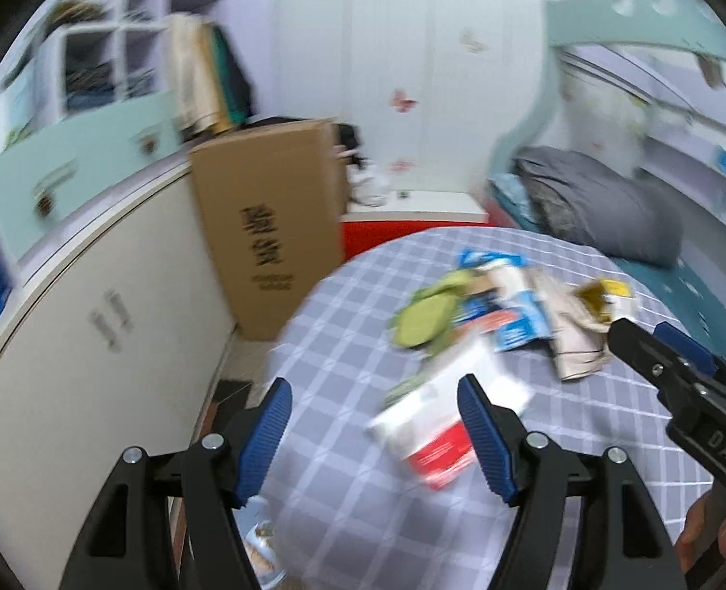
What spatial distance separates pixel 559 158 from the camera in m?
1.128

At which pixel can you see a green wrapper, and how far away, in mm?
[427, 318], 253 mm

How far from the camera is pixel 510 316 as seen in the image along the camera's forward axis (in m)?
0.237

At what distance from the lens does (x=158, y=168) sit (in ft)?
2.432

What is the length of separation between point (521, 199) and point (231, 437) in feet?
4.878

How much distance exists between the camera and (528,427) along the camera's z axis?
19.1 cm

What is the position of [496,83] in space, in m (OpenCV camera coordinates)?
(0.664, -1.085, 1.118)

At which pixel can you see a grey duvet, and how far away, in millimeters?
(603, 209), 848 millimeters

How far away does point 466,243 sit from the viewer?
0.415 meters

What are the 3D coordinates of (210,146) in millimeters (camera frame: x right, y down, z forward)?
(-460, -450, 729)

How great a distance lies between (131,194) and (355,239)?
94.7 cm

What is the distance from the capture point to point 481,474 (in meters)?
0.167

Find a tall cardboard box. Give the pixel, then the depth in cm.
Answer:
[269, 223], 90.3 cm

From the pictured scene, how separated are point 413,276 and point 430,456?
0.745ft

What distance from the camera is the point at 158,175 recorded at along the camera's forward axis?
0.751 m

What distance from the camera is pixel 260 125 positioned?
1.106 metres

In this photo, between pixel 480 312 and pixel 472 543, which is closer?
pixel 472 543

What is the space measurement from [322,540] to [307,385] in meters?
0.127

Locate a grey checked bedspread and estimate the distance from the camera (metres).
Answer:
(352, 490), 0.166 metres

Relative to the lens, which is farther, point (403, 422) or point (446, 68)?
point (446, 68)

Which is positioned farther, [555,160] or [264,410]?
[555,160]
